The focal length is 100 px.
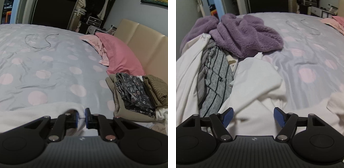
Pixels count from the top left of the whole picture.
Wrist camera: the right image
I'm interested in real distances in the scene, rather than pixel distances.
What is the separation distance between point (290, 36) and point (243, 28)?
31.7 cm

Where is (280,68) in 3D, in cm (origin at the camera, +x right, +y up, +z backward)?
(7.6, 5.7, -34.1)

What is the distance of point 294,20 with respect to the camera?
78.9 centimetres

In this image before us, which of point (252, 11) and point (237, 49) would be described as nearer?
point (237, 49)

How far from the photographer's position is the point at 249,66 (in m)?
0.27

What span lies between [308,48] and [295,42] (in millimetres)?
81

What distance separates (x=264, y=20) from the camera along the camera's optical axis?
790 millimetres

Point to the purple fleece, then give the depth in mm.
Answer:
[243, 34], 356 mm

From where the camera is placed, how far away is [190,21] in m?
1.14

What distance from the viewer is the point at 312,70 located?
0.34 metres

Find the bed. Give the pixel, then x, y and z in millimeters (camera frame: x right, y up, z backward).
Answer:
(312, 54), at (253, 144, -403)

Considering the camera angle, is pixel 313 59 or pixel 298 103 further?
pixel 313 59

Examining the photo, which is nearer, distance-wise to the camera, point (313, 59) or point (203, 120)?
point (203, 120)

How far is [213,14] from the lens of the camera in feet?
8.54

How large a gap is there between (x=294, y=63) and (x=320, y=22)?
39.97 inches

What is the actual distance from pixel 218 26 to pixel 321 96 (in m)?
0.52

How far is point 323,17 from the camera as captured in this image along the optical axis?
1.12 metres

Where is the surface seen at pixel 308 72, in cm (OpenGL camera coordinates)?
(18.4, 4.5, -33.1)

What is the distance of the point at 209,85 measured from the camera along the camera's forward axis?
0.26m
